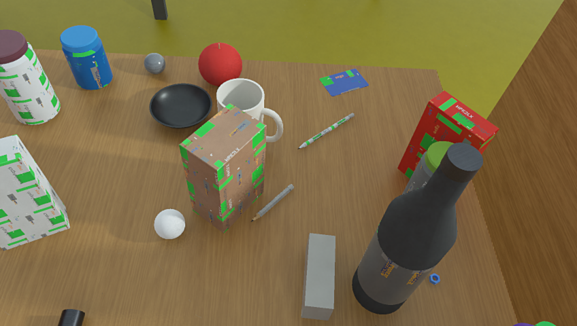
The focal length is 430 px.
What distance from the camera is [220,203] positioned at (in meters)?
0.561

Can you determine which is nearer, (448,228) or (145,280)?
(448,228)

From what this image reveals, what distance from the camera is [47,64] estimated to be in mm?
817

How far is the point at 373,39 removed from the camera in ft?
6.615

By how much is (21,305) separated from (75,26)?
1.501 feet

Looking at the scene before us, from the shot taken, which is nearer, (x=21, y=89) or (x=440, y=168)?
(x=440, y=168)

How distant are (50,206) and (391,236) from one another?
44.1 centimetres

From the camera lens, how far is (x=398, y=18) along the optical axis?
2.131 metres

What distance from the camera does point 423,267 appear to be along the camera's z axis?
45.0 cm

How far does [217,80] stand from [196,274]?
1.165 feet

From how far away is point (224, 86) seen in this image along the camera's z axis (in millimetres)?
666

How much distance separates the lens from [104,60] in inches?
29.83

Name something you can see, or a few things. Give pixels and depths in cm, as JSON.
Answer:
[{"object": "bottle", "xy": [414, 234], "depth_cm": 41.9}, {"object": "box", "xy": [225, 166], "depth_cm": 51.4}, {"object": "pencil", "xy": [273, 202], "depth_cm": 65.9}]

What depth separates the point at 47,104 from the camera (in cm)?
71.0

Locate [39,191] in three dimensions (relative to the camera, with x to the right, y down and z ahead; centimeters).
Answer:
(-31.3, 3.6, 53.6)

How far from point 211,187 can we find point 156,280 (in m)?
0.157

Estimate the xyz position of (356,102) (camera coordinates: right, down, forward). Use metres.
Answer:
(0.130, -0.117, 0.816)

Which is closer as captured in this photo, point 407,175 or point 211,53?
point 407,175
